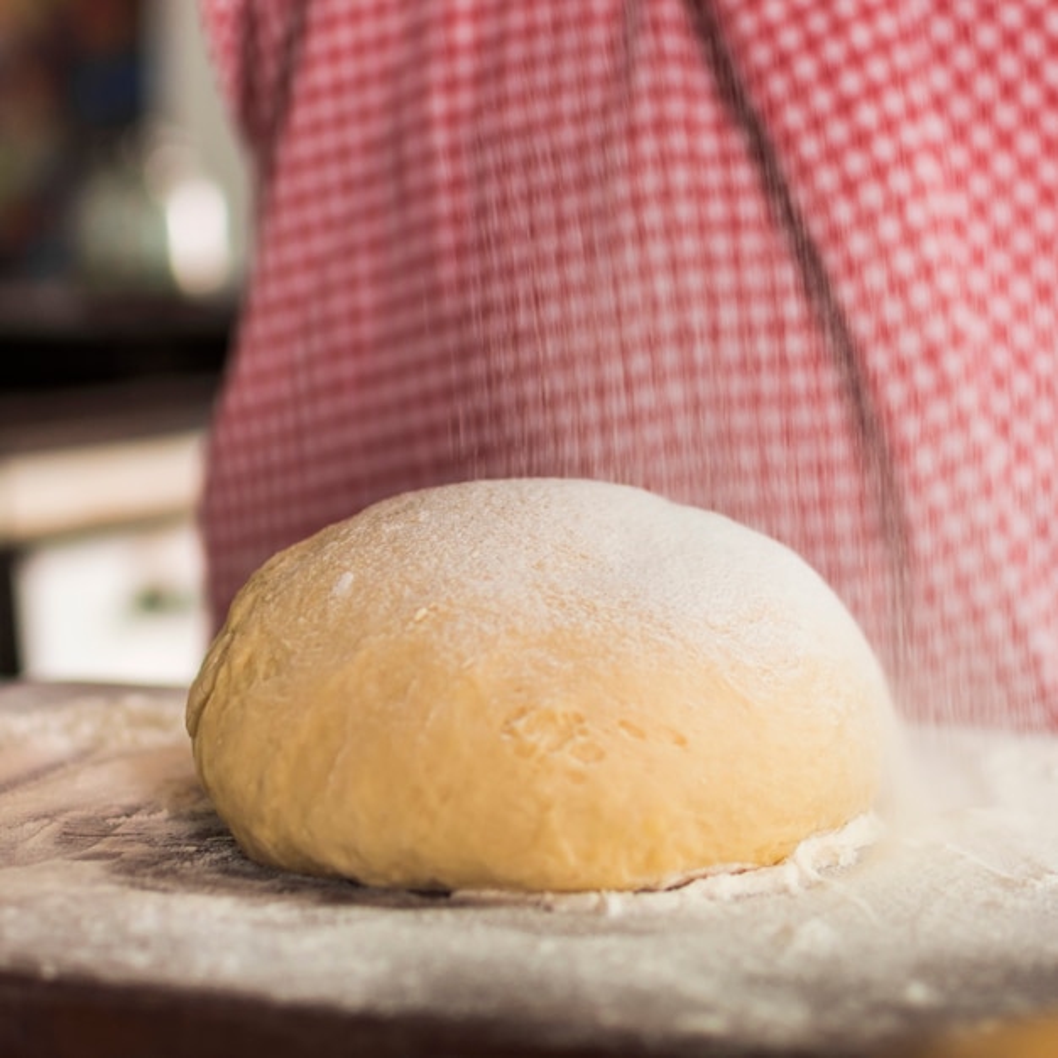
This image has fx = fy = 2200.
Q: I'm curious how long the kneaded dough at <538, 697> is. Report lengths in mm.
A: 220 millimeters
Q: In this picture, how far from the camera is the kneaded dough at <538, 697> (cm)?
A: 67.8 centimeters
